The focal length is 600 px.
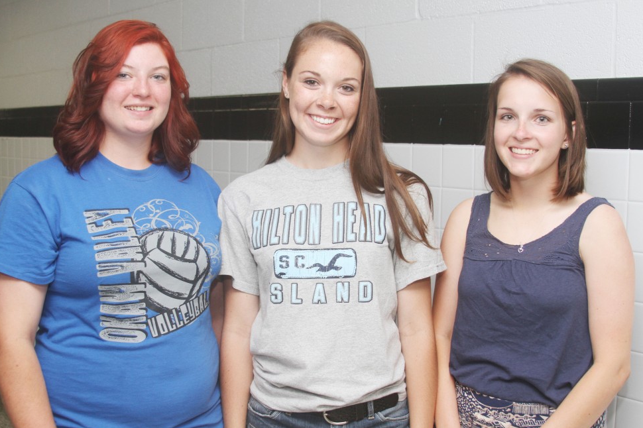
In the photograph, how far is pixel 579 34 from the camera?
1.78 m

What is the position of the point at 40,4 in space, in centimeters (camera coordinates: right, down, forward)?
(-185, -137, 396)

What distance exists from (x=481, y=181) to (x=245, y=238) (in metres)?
0.88

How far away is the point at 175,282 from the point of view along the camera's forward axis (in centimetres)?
151

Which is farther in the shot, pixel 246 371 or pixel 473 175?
pixel 473 175

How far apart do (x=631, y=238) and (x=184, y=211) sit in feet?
4.14

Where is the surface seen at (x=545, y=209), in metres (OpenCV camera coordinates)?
(0.55, -0.01, 1.48)

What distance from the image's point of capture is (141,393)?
1453 millimetres

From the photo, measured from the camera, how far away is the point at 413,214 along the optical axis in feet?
4.86

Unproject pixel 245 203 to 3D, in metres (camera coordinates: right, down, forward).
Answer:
(-0.20, -0.03, 1.58)

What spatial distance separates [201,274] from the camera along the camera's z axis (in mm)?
1555

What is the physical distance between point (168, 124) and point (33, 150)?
8.94ft

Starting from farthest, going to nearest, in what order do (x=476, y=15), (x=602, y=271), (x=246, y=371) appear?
(x=476, y=15) → (x=246, y=371) → (x=602, y=271)

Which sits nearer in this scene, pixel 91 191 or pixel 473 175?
pixel 91 191

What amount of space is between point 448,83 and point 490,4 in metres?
0.28

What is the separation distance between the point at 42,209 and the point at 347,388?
2.67 feet

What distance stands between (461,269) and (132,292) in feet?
2.70

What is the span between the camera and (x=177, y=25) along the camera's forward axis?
310cm

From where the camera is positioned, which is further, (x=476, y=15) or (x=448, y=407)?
(x=476, y=15)

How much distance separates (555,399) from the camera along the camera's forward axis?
137 cm

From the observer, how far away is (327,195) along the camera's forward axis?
152 cm

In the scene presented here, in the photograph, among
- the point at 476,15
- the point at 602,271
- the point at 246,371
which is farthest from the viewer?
the point at 476,15

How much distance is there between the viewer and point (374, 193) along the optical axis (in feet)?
5.00
